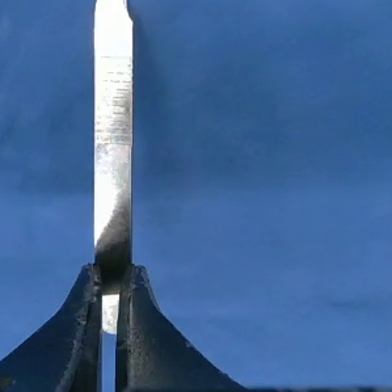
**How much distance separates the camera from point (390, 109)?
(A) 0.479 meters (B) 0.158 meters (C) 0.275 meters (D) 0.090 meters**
B

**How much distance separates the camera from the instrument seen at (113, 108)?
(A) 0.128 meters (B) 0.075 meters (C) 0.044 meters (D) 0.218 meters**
A

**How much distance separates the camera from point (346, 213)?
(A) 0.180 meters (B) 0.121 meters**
A

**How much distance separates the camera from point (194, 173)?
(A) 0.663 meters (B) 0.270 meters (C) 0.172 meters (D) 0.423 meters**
C

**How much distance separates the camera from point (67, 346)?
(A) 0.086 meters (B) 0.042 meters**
A

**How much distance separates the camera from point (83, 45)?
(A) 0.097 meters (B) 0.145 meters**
B

